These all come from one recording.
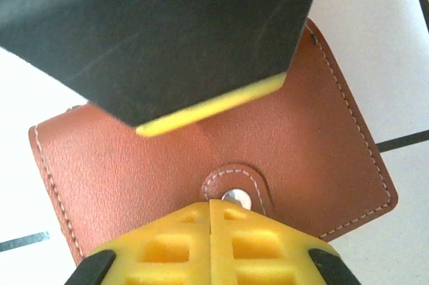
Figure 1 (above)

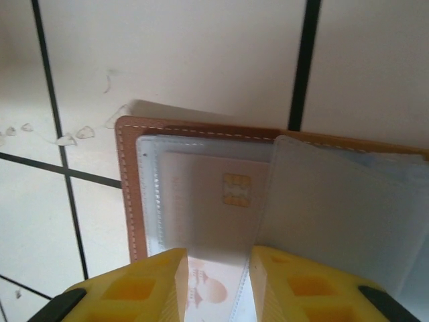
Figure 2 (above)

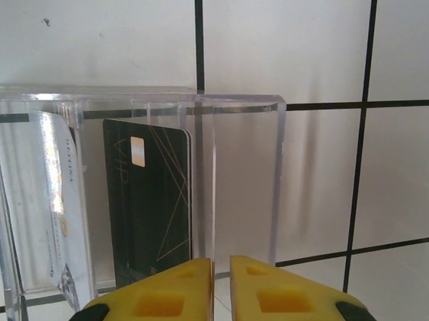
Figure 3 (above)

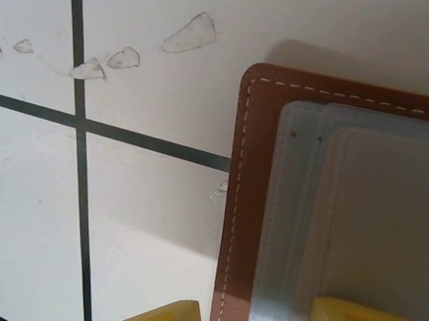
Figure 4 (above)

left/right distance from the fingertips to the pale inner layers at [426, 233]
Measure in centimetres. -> 3 right
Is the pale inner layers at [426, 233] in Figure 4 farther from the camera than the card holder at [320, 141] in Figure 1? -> nope
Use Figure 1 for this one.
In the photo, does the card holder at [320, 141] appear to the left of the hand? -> nope
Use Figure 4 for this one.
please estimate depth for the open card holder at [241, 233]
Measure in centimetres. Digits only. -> 10
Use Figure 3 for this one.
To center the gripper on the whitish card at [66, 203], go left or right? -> left
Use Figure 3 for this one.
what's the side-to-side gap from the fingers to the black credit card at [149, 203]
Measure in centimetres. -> 3 left
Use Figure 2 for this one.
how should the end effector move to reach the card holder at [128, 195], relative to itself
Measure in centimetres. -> 4 left / 1 up / 2 forward
